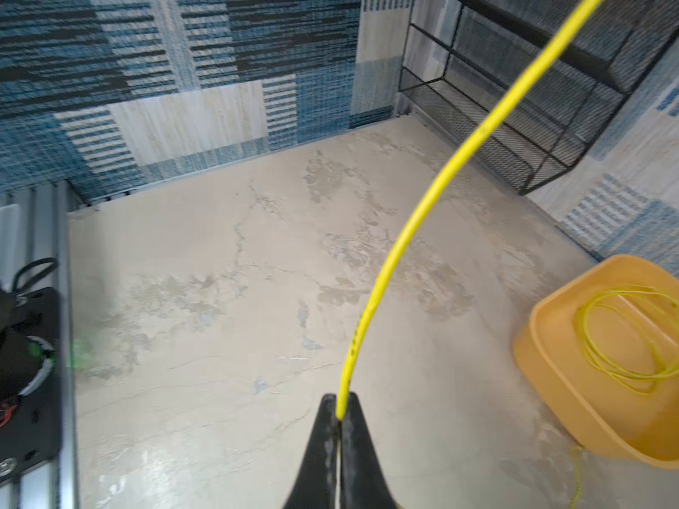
[request] Quick sanity check: the point at 629,258 more than 300 mm out from the camera?
[reply] Yep
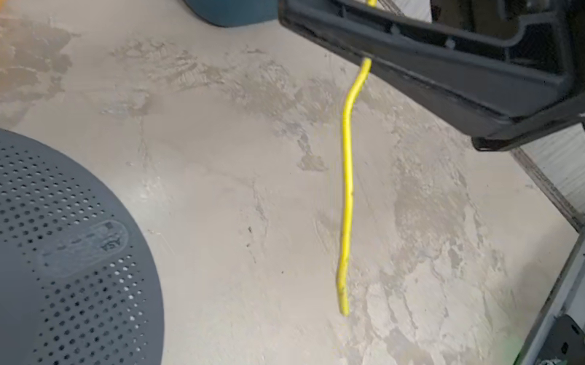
[request] Quick sanity check: the point at 214,345 more than 200 mm out from the camera?
[reply] Yep
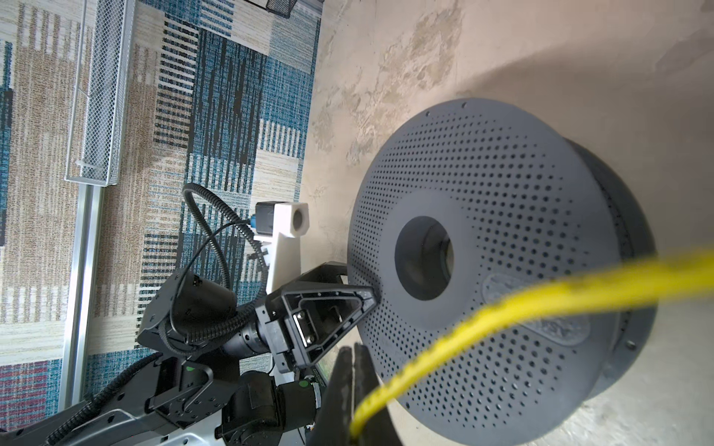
[request] Quick sanity check: the point at 248,257 more than 1000 mm out from the camera?
[reply] Nope
